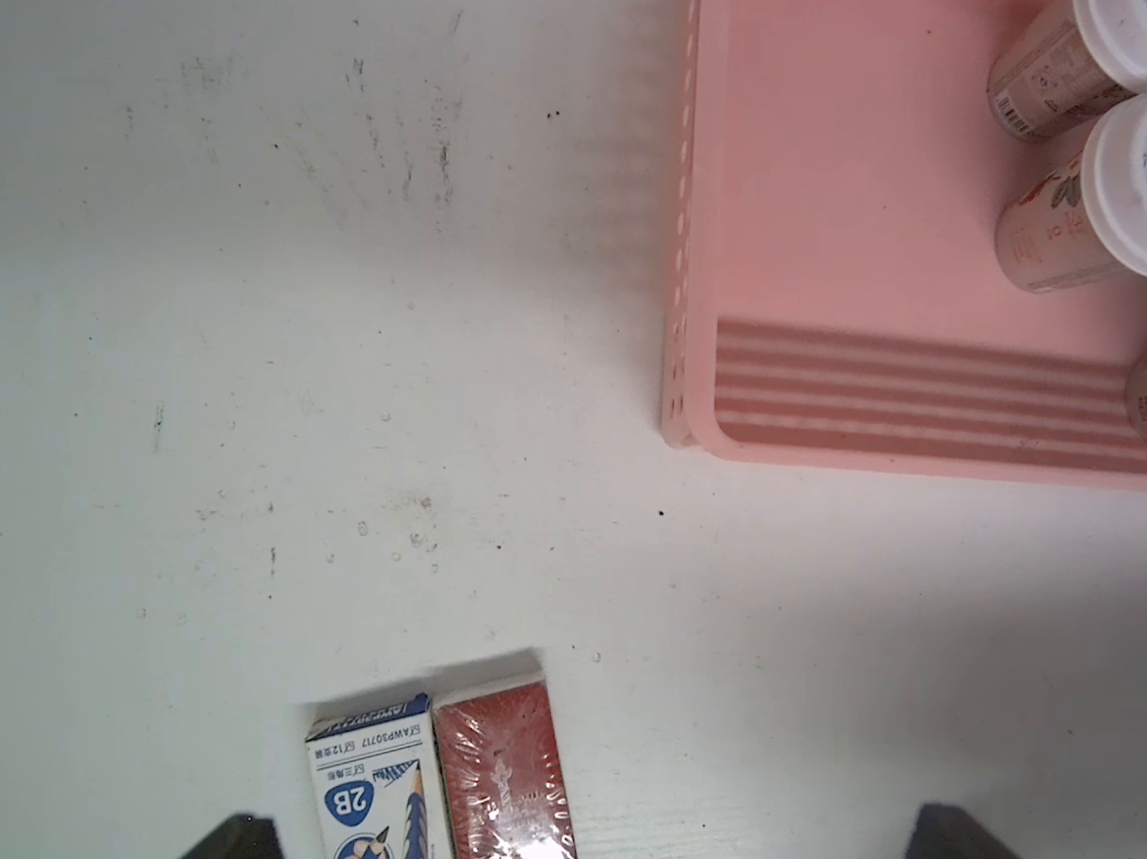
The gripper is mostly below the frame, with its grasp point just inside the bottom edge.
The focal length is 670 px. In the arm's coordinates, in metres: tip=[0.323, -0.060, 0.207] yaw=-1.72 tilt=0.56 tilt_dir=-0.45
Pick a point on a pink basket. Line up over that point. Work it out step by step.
Pink basket: at (860, 346)
Going straight down, the gripper lands at: (516, 618)
Offset right in the image ≈ 0.164 m
Offset up in the image ≈ 0.118 m
Image right, in the arm's axes = (cos(yaw), sin(yaw)) = (cos(-1.72), sin(-1.72)) = (-0.149, -0.989)
Image up, in the arm's axes = (-sin(yaw), cos(yaw)) = (0.989, -0.149)
Move = offset right × image right + offset up × image up = 0.164 × (-0.149, -0.989) + 0.118 × (0.989, -0.149) = (0.092, -0.180) m
New position = tip + move = (0.323, -0.060) + (0.092, -0.180) = (0.415, -0.240) m
Length of the move = √(0.092² + (-0.180)²) = 0.202 m
Lined up before the move (within 0.02 m)? 0.202 ≥ 0.02, so no
